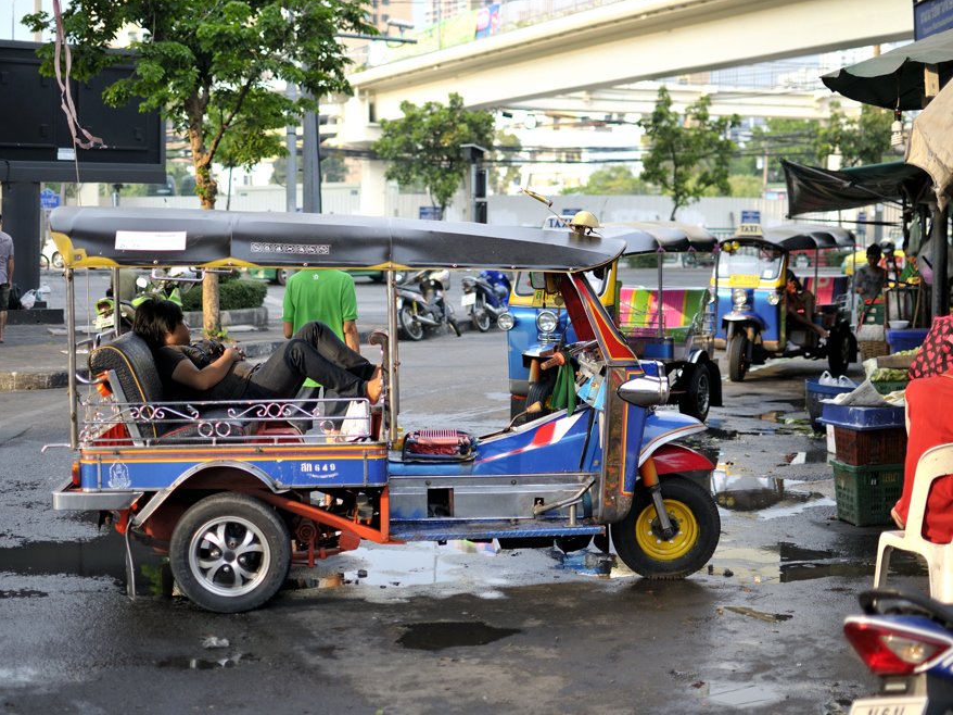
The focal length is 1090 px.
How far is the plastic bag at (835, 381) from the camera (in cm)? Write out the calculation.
Opposite edges: (818, 379), (857, 384)
Actual size: about 33.8 cm
Size in pixels = sqrt((857 - 818)^2 + (384 - 379)^2) = 39 px
Depth = focal length * actual size / size in pixels = 1090 * 33.8 / 39 = 944.7 cm
